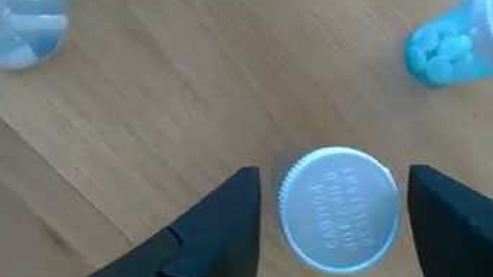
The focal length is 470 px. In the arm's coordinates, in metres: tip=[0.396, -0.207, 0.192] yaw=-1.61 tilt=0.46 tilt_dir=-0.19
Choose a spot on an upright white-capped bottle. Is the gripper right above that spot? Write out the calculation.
Upright white-capped bottle: pixel (338, 209)
Spot straight below the gripper: (343, 183)
Error right in the image ≈ -0.002 m
Error up in the image ≈ -0.005 m
Image right, in the arm's axes = (cos(yaw), sin(yaw)) = (cos(-1.61), sin(-1.61)) = (-0.039, -0.999)
Image up, in the arm's axes = (-sin(yaw), cos(yaw)) = (0.999, -0.039)
Move = error right × image right + error up × image up = -0.002 × (-0.039, -0.999) + (-0.005) × (0.999, -0.039) = (-0.005, 0.002) m
New position = tip + move = (0.396, -0.207) + (-0.005, 0.002) = (0.391, -0.205) m
Distance to move = √((-0.005)² + 0.002²) = 0.005 m
Lined up (within 0.02 m)? 0.005 < 0.02, so yes
